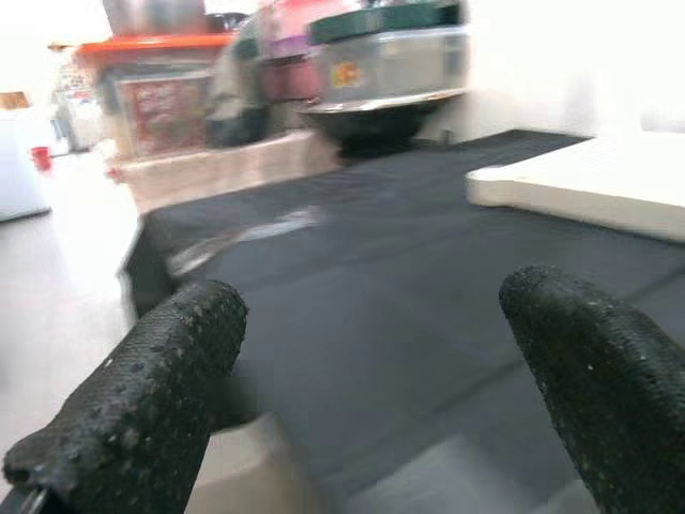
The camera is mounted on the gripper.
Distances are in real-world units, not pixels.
Prompt: what is distance between the point at [215, 94] and the point at [267, 144]
Reply in plain English.
Response: approx 17.4 cm

Prompt: Estimate the camera's range to the point at [176, 135]. Reply in plain English.
Response: It's 108.2 cm away.

Prompt: Range to the point at [242, 148]? Reply in plain English.
Response: 114.4 cm.

